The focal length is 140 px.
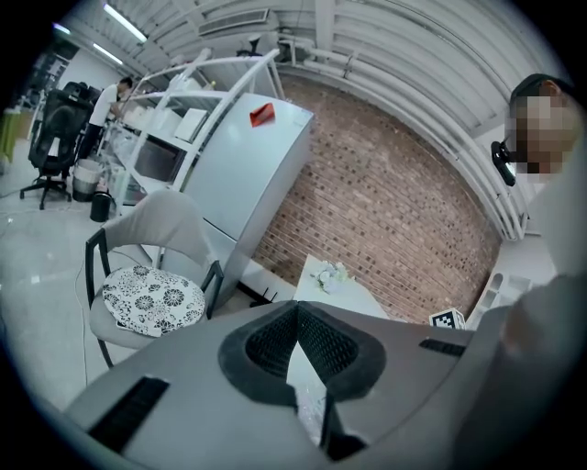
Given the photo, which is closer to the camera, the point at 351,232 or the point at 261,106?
the point at 261,106

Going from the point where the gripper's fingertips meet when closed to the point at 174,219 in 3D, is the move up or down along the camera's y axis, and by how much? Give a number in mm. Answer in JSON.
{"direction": "up", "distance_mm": 111}

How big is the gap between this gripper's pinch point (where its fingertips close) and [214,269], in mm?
562

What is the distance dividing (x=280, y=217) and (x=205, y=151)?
2.692ft

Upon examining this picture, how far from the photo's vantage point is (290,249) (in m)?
1.322

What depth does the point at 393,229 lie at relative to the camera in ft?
3.956

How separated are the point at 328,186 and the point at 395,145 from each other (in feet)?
2.970

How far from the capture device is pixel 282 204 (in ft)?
4.273

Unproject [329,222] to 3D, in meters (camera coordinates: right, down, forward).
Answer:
(0.311, -0.089, 1.270)

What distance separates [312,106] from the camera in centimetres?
120.5

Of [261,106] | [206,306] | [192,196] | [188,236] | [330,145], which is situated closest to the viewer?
[206,306]

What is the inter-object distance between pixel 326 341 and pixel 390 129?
6.180 feet

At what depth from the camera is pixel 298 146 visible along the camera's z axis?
30.07 inches

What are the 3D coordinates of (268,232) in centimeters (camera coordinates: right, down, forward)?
(-27.5, 0.6, 133.3)

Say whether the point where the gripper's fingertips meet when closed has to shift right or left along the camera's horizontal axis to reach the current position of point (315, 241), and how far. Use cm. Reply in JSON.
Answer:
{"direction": "right", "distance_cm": 17.6}

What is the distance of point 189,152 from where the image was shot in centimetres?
66.9

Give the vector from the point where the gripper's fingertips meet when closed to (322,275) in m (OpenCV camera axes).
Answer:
(0.104, 0.135, 0.465)

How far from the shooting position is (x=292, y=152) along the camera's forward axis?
2.409ft

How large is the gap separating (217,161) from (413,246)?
184.1cm

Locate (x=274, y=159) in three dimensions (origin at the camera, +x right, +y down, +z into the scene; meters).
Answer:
(-0.115, -0.386, 0.678)

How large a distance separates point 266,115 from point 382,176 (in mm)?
1157

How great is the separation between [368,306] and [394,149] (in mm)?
1513

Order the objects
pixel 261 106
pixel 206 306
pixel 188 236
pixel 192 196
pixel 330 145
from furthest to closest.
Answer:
pixel 330 145, pixel 192 196, pixel 261 106, pixel 188 236, pixel 206 306

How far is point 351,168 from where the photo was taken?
1.215 m

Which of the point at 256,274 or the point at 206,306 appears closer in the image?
the point at 206,306

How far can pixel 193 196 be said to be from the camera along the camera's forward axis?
29.01 inches

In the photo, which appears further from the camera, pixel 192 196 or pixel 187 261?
pixel 192 196
